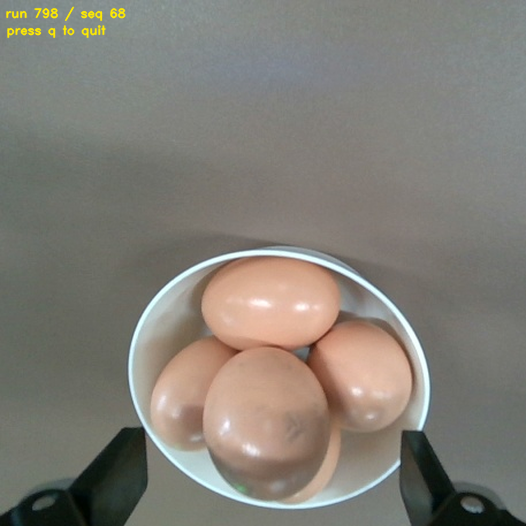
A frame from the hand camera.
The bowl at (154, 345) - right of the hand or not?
No.
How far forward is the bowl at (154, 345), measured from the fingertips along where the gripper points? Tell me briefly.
Something like 2.5 centimetres.
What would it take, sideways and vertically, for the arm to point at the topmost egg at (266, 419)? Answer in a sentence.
Go 0.3 centimetres left and 1.5 centimetres up.
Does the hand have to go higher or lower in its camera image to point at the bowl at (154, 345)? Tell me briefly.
Up from the camera's view.
